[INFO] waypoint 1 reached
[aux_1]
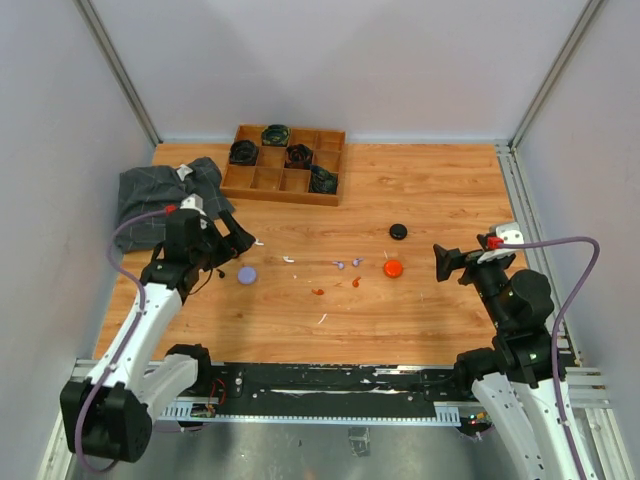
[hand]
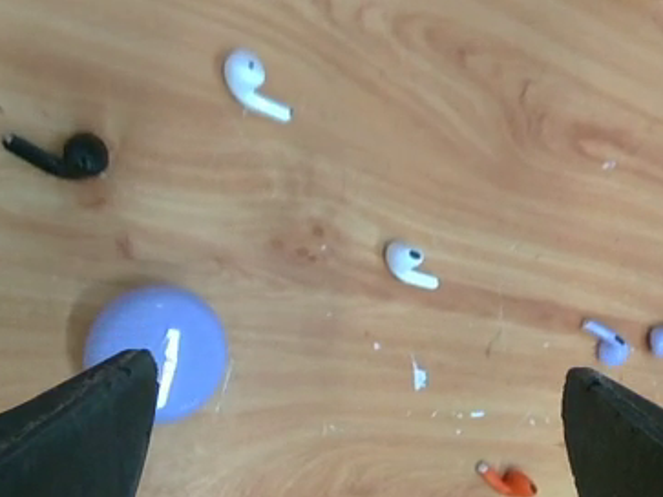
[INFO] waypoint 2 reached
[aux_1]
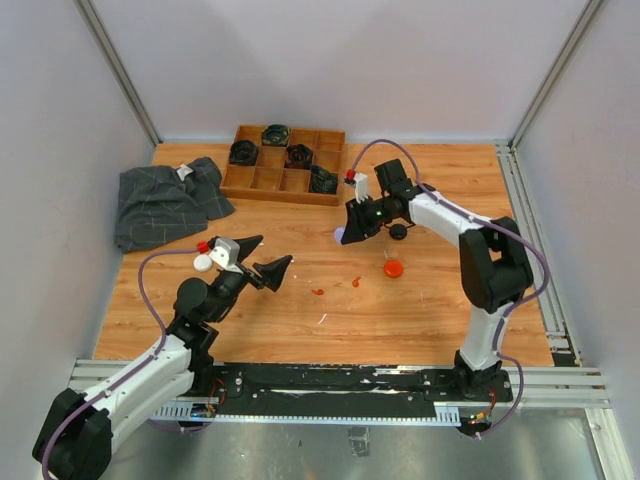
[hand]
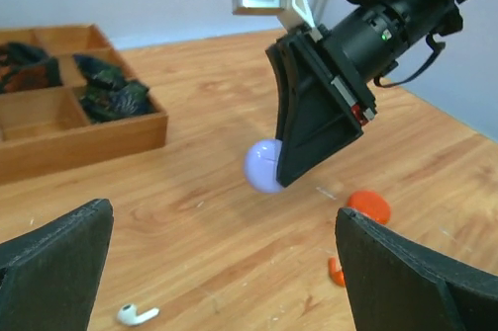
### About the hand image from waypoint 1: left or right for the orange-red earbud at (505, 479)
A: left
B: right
B

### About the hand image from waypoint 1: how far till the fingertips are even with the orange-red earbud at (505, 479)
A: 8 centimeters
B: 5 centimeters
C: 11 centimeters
A

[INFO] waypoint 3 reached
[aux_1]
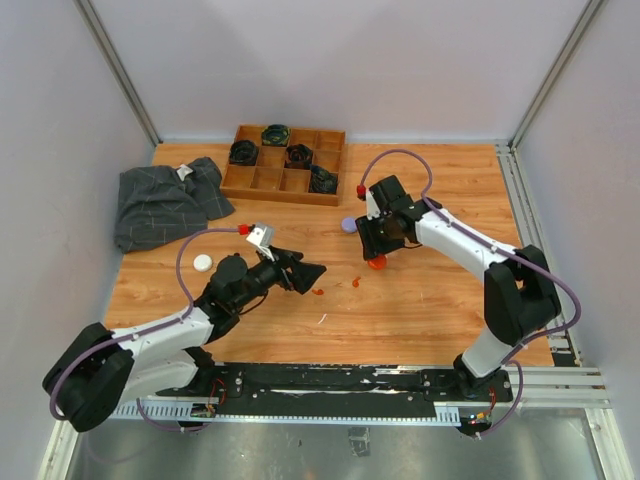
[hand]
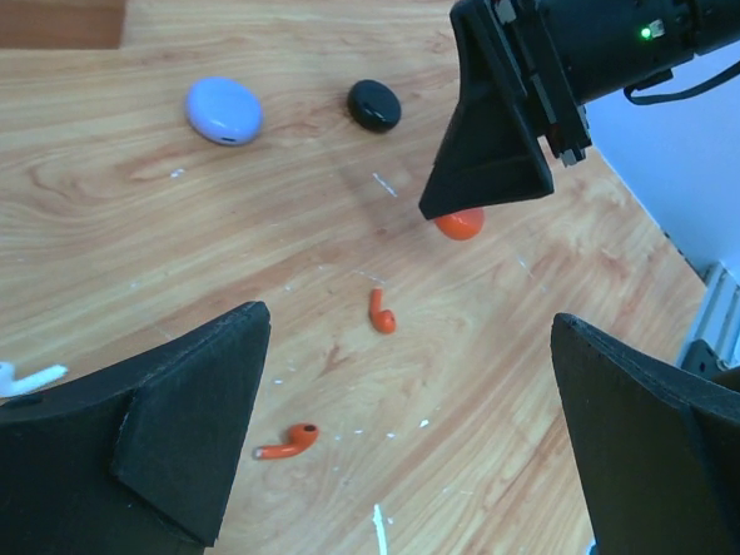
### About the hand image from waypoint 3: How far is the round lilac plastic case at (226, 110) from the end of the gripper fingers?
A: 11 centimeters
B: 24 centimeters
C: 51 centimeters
B

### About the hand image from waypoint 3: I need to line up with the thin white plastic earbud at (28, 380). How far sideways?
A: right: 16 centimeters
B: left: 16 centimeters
B

